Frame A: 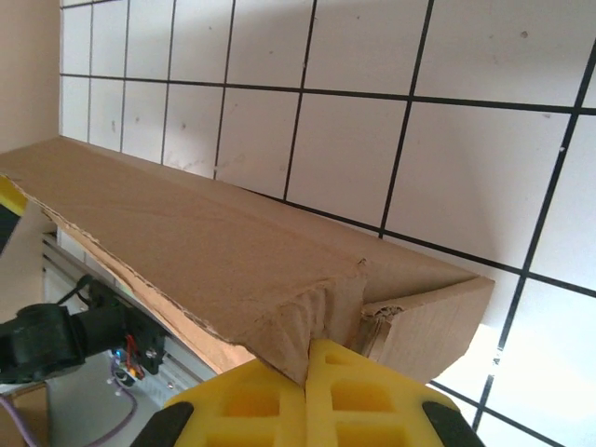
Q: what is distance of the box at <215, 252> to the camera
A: Roughly 104 millimetres.
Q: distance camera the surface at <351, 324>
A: Roughly 108 millimetres.
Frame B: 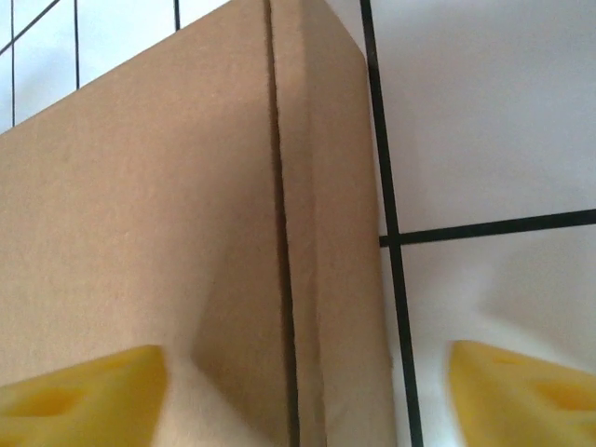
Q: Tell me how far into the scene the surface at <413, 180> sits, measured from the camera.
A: Roughly 122 millimetres.
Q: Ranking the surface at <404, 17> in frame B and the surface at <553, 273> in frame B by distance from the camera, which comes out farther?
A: The surface at <404, 17> in frame B.
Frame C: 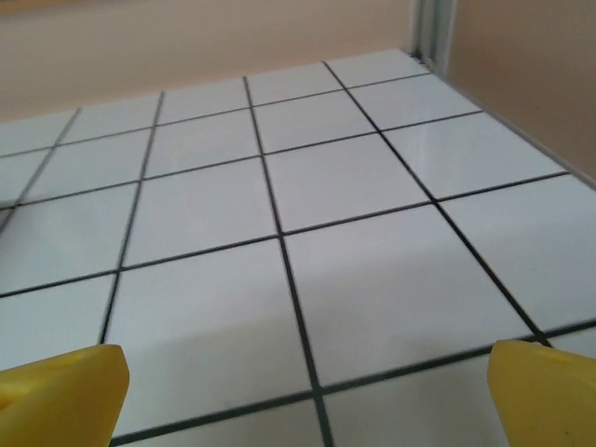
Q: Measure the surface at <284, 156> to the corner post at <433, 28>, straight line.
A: Roughly 318 millimetres.
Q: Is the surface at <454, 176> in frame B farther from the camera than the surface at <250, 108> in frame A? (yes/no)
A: No.
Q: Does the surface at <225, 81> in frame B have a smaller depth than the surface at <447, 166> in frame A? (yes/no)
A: Yes.
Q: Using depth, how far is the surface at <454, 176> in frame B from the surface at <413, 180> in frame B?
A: Roughly 13 millimetres.
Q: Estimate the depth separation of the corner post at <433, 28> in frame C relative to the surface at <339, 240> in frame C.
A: Roughly 247 millimetres.
